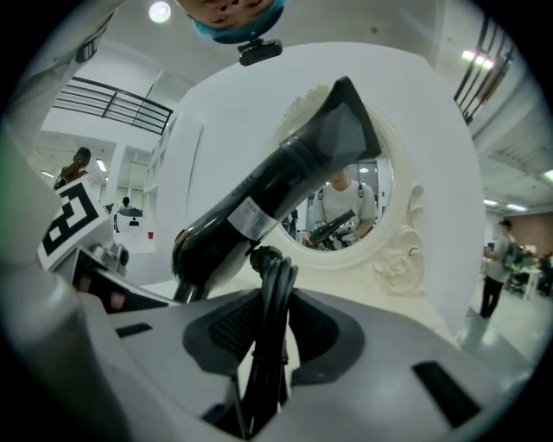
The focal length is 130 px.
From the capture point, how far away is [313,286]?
1.255 ft

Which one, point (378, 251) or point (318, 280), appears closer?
point (378, 251)

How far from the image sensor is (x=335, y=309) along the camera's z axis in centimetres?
6.0

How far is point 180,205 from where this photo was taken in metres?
0.886

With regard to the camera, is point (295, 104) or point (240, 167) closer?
point (295, 104)

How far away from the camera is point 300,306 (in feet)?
0.277

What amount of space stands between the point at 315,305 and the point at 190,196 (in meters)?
1.123

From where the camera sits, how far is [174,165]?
812mm

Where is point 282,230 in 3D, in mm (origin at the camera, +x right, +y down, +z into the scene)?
(20, 29, 486)

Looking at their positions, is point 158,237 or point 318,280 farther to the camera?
point 158,237

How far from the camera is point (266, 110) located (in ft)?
1.751

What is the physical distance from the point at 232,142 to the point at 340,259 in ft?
2.654

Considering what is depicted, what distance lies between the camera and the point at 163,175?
757mm

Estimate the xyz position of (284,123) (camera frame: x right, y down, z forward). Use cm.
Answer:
(3.0, -41.2, 47.0)

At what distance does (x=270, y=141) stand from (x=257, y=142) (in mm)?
97

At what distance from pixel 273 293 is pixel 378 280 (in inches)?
14.67

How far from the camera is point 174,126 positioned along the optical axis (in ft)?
2.427
